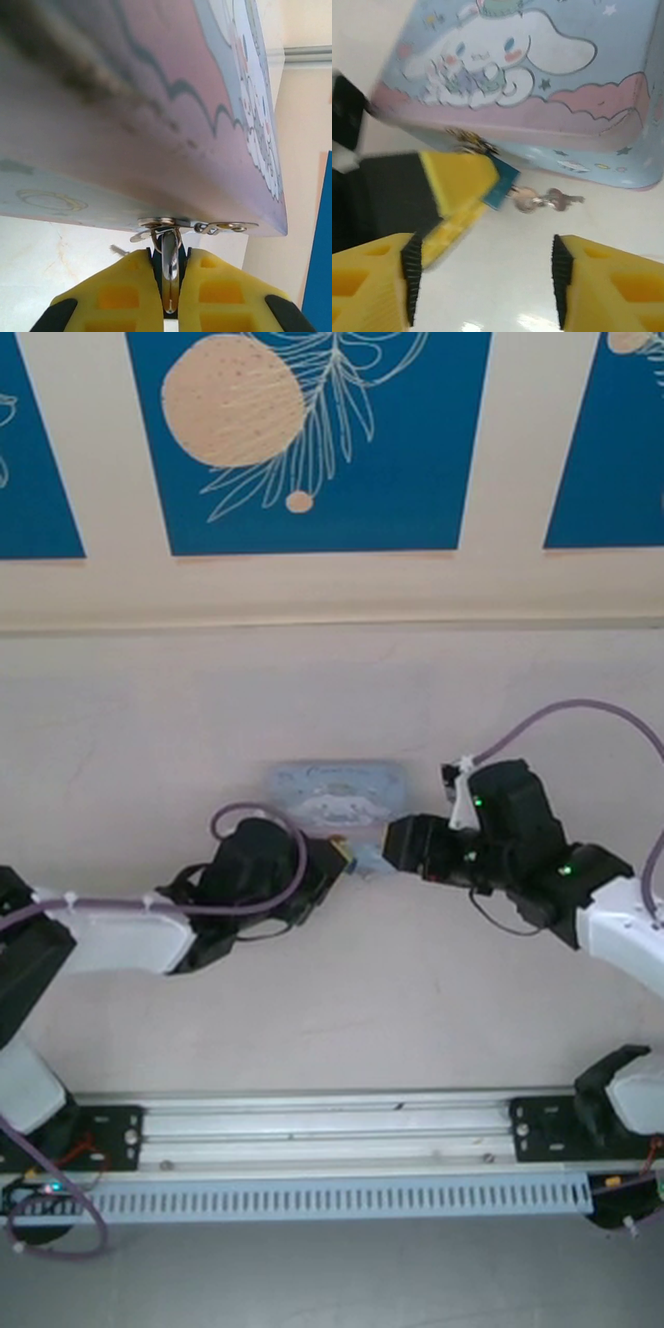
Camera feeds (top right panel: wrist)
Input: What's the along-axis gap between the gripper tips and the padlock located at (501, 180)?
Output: Approximately 8.0 cm.
